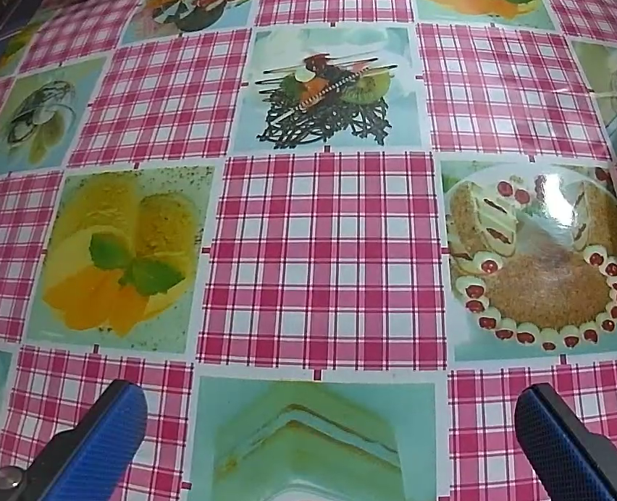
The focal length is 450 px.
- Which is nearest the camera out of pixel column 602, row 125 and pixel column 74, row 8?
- Pixel column 602, row 125.
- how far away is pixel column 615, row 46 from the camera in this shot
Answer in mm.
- 273 millimetres.
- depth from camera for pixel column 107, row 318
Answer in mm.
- 231 millimetres.
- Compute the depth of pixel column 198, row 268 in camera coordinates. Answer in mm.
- 237 millimetres.
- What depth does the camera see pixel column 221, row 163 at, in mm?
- 265 millimetres.
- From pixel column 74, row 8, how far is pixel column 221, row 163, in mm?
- 314 millimetres.
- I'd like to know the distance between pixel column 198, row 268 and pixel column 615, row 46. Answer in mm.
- 358 millimetres.
